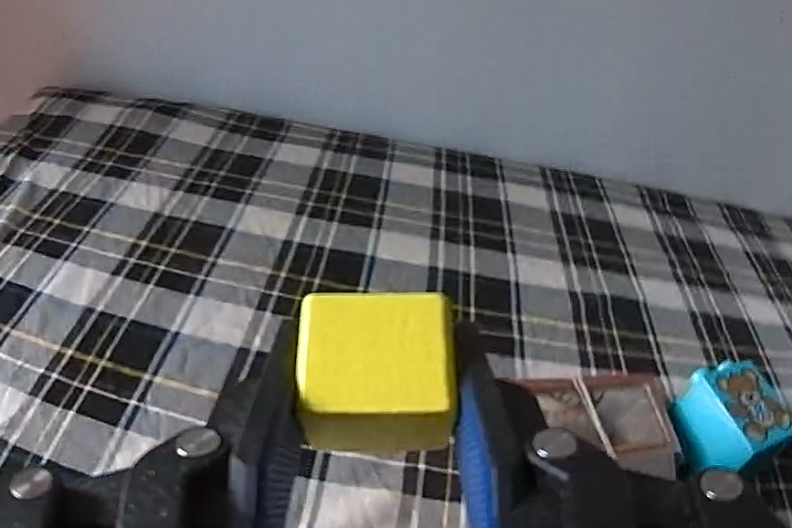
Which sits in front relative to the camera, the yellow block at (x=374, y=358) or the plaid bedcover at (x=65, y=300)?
That would be the yellow block.
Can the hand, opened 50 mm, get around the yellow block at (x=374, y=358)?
yes
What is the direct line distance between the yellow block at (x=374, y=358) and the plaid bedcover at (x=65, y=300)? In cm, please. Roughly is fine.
approx 17 cm
